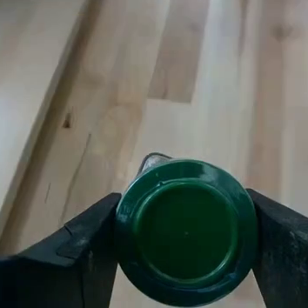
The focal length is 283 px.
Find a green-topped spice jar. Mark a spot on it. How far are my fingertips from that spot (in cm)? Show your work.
Where the fingertips would meet: at (183, 203), depth: about 11.0 cm
Green-topped spice jar: at (185, 219), depth: about 8.1 cm
Forward = object depth - fingertip depth = 8.1 - 11.0 = -2.9 cm
Right of the fingertips: about -0.2 cm
Down from the fingertips: about 0.0 cm
Total distance = sqrt(forward^2 + right^2 + down^2) = sqrt((-2.9)^2 + (-0.2)^2 + 0.0^2) = 2.9 cm
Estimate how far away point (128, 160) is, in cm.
25.8
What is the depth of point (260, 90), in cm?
27.9
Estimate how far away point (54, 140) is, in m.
0.270
